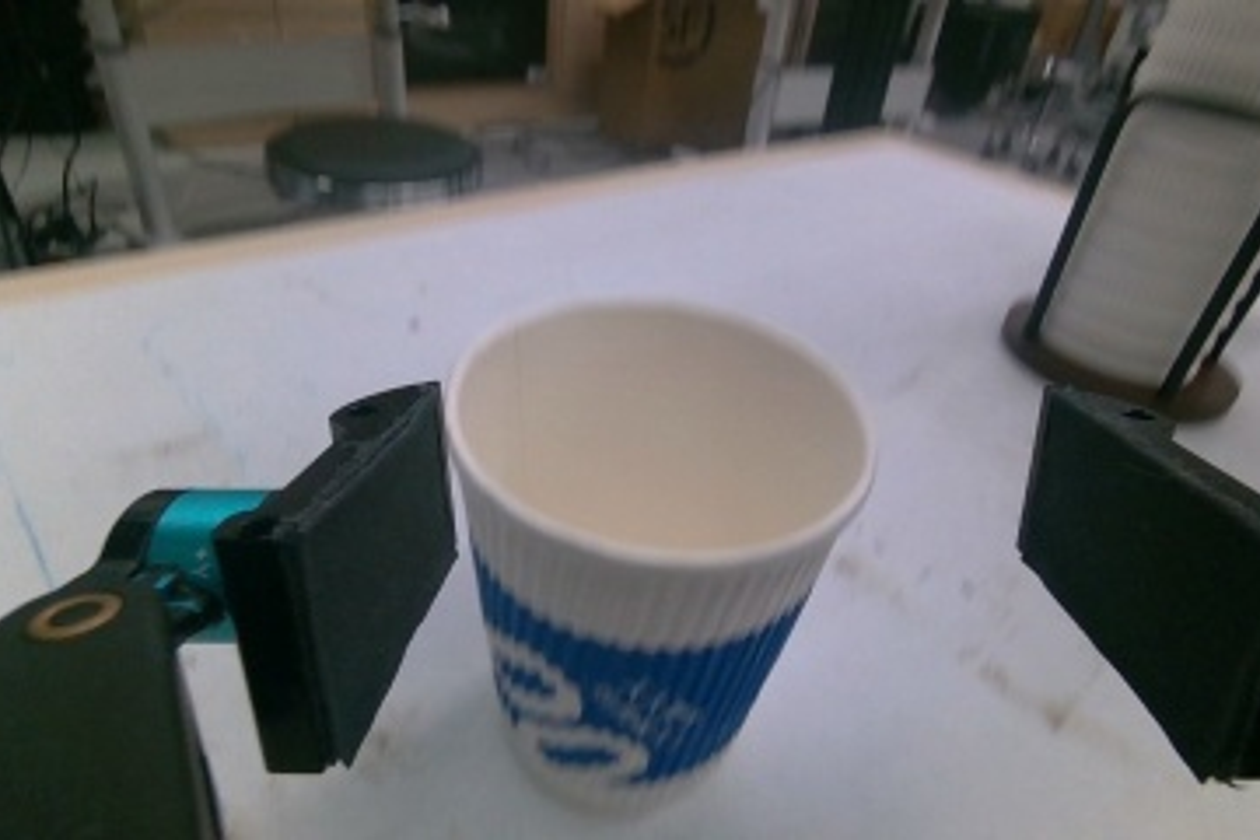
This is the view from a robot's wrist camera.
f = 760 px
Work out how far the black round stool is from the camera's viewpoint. 1117 mm
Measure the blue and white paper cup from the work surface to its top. 91 mm
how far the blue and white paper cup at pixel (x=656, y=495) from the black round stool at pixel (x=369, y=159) 1109 mm
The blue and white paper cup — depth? 181 mm
